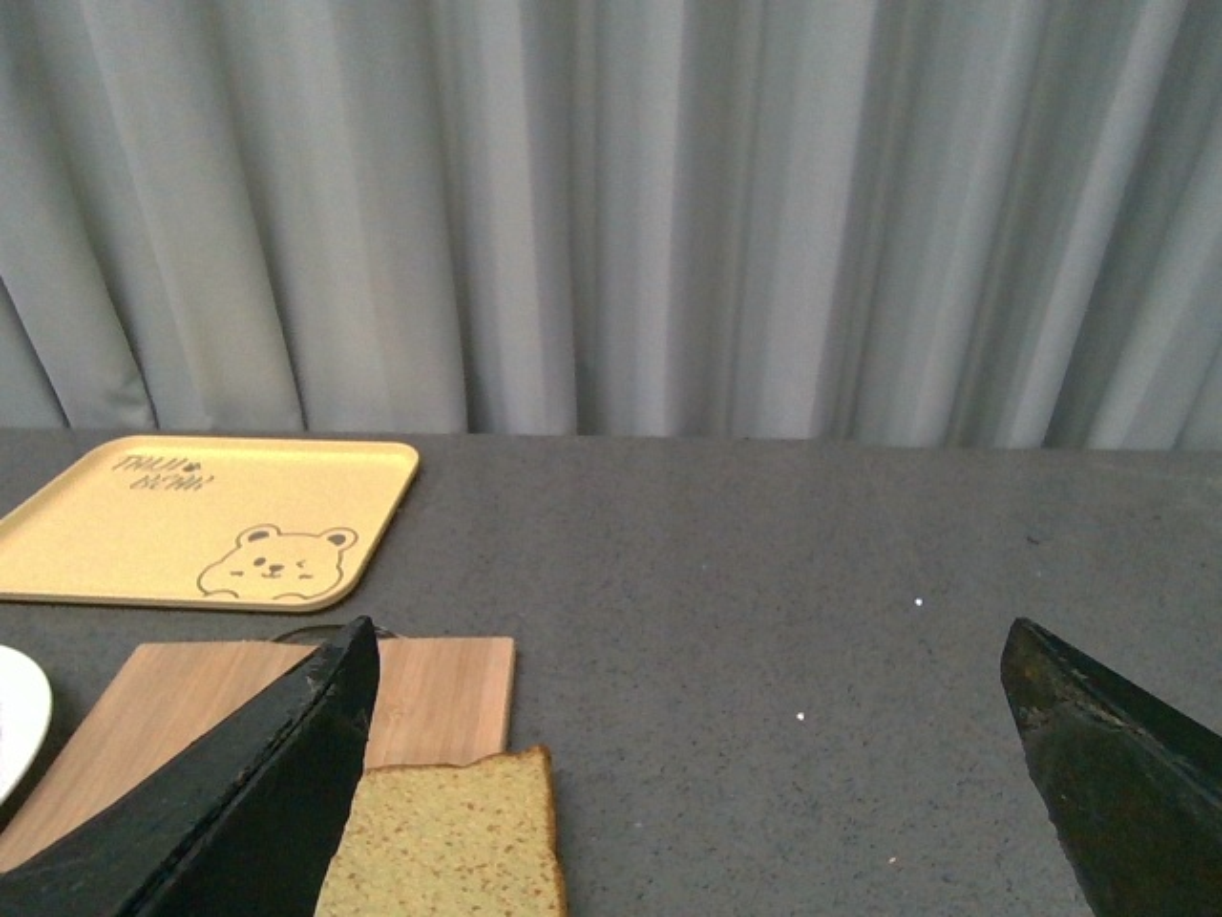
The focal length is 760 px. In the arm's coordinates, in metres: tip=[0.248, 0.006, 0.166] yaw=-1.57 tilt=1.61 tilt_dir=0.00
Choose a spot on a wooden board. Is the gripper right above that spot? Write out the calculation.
Wooden board: pixel (443, 692)
Going straight down, the gripper lands: below the image
Error right in the image ≈ -0.115 m
Error up in the image ≈ 0.255 m
Image right, in the arm's axes = (cos(yaw), sin(yaw)) = (cos(-1.57), sin(-1.57)) = (0.001, -1.000)
Image up, in the arm's axes = (-sin(yaw), cos(yaw)) = (1.000, 0.001)
Move = error right × image right + error up × image up = -0.115 × (0.001, -1.000) + 0.255 × (1.000, 0.001) = (0.255, 0.115) m
Target = tip + move = (0.248, 0.006) + (0.255, 0.115) = (0.503, 0.121) m
Length of the move = √(0.255² + 0.115²) = 0.280 m
Lined up (within 0.02 m)? 0.280 ≥ 0.02, so no
